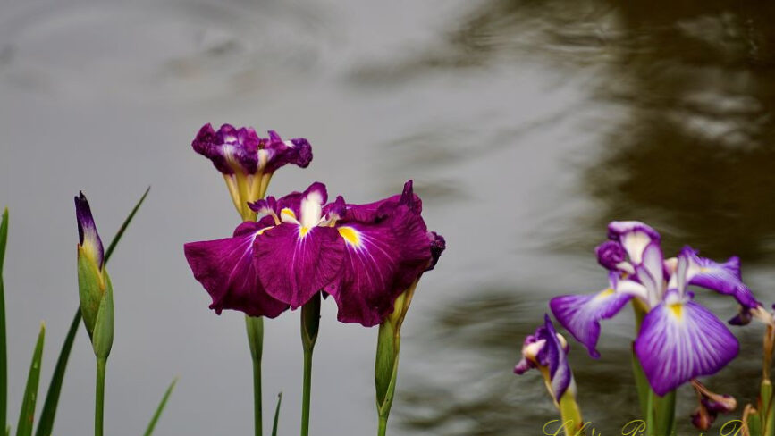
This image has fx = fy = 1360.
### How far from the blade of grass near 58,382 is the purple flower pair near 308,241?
They're about 30.4 cm apart.

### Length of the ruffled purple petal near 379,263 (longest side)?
Around 9.3 cm long.

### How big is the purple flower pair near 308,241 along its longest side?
Maybe 17.5 cm.

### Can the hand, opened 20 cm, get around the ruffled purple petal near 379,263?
Yes

